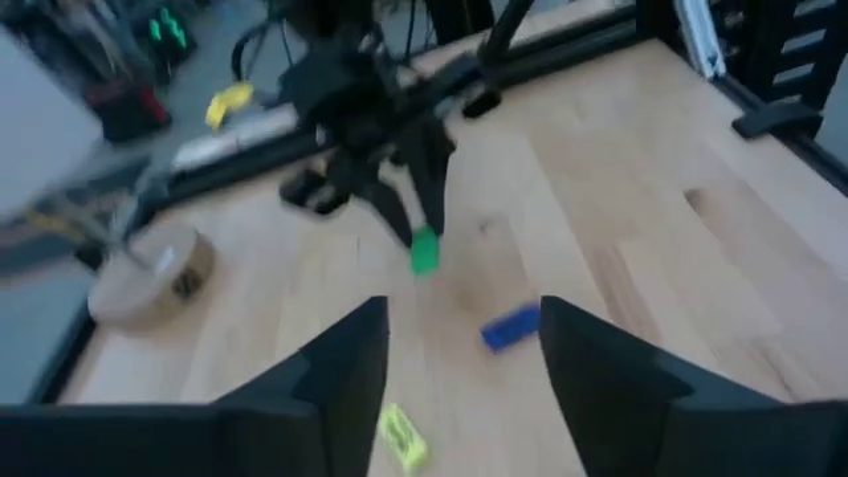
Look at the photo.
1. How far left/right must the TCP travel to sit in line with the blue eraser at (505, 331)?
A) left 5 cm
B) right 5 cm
B) right 5 cm
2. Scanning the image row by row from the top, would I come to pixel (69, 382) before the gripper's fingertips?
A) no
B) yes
A) no
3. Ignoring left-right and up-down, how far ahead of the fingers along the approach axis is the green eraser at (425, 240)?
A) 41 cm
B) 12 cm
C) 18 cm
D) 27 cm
C) 18 cm
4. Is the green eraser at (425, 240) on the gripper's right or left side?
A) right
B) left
B) left
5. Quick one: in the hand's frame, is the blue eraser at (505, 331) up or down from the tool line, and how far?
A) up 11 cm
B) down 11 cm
B) down 11 cm
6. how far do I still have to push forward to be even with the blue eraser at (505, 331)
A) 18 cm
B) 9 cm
A) 18 cm
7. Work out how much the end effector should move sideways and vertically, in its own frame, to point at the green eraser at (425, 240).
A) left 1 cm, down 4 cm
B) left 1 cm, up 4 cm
A) left 1 cm, down 4 cm
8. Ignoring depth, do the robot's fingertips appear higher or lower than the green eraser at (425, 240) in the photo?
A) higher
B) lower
B) lower
